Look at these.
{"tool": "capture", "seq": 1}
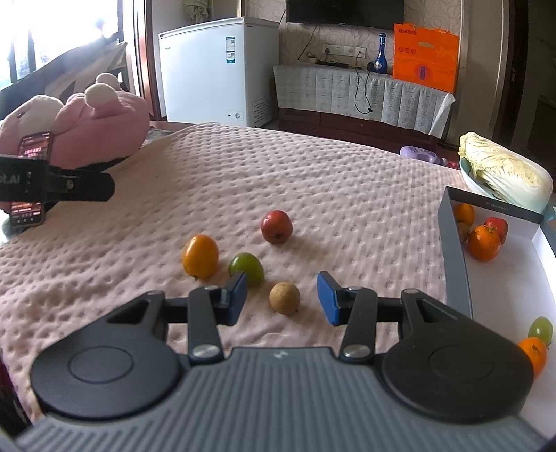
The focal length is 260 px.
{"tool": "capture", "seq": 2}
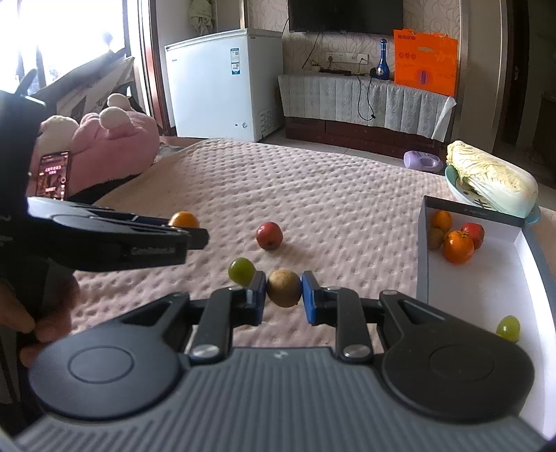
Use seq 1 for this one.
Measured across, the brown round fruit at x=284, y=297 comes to 0.9 in.
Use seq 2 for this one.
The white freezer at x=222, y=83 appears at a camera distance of 66.3 in.
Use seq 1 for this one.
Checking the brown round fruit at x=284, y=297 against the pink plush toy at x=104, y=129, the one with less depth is the brown round fruit.
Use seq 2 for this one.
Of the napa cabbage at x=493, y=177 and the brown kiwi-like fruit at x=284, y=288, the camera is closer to the brown kiwi-like fruit.
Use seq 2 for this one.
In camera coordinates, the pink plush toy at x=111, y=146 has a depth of 15.7 in.
